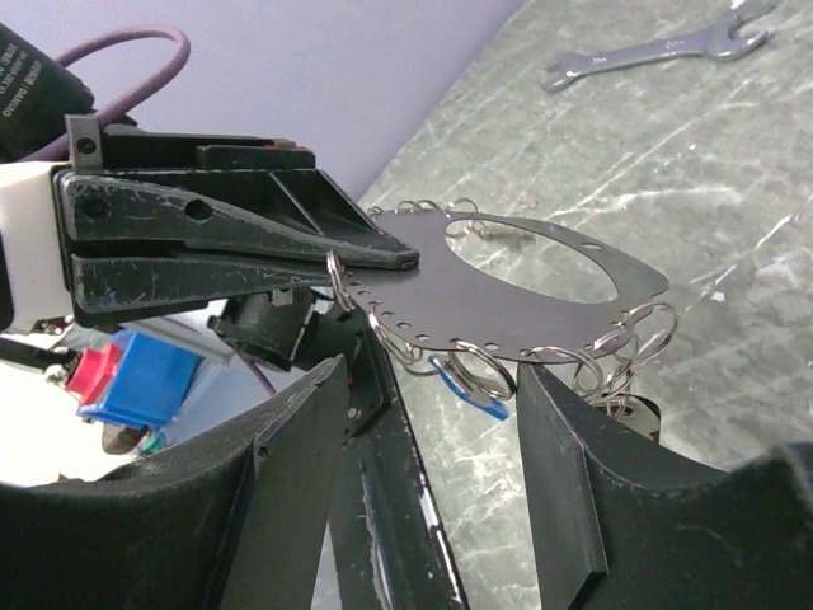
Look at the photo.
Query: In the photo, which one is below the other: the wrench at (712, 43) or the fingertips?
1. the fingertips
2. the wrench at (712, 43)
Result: 1.
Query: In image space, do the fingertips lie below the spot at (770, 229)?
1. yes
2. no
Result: 1.
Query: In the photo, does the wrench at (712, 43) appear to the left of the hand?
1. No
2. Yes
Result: 1.
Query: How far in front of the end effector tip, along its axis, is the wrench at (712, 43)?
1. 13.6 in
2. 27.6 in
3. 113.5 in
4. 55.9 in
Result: 1.
